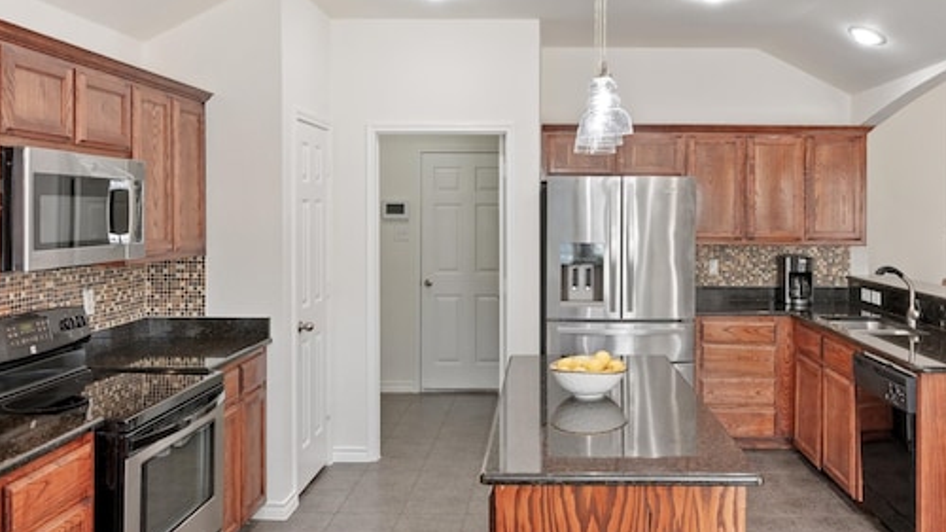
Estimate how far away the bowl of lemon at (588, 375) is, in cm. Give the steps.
Edges: (553, 375), (627, 364)
Real span ≈ 24.2 cm
Span in the image = √((627 - 553)² + (375 - 364)²) = 75 px
Focal length ≈ 920 px
Distance from the camera = focal length × real span / span in the image = 920 × 24.2 / 75 = 296.9 cm
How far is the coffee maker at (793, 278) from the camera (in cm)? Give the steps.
Edges: (795, 253), (795, 310)
Real span ≈ 38.1 cm
Span in the image = 310 - 253 = 57 px
Distance from the camera = focal length × real span / span in the image = 920 × 38.1 / 57 = 614.9 cm
